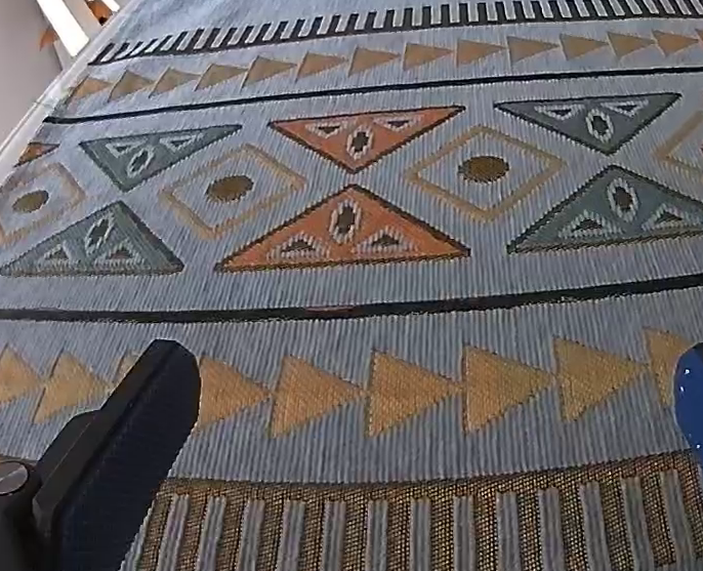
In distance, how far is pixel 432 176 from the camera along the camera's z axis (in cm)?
23.0

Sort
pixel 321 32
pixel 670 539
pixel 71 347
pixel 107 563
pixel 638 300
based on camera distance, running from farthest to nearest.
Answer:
pixel 321 32, pixel 71 347, pixel 638 300, pixel 670 539, pixel 107 563

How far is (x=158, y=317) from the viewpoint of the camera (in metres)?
0.204

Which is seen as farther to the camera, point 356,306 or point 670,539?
point 356,306

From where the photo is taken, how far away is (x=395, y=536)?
0.145m

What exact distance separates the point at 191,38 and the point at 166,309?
0.670ft

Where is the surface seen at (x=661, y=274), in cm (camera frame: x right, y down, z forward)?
(9.7, -0.1, 18.2)

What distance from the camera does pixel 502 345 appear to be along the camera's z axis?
17.7 centimetres

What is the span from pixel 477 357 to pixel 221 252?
0.097m

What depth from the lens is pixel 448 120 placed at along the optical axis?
25.3 centimetres

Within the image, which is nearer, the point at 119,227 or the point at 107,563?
the point at 107,563

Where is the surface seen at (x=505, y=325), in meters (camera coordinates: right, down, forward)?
(0.045, 0.012, 0.181)

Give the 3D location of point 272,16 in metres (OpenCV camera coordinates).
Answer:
(-0.050, -0.157, 0.350)

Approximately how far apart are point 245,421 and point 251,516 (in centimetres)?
2.9

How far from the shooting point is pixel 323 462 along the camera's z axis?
0.530 feet

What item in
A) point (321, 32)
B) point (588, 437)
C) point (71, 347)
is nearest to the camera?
point (588, 437)

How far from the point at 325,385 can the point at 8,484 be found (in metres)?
0.109

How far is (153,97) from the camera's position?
302mm

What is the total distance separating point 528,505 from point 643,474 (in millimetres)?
30

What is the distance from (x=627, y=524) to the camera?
135mm

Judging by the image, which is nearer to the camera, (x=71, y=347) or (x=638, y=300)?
(x=638, y=300)

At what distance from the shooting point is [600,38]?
28.2cm

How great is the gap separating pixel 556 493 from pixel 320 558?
59 millimetres
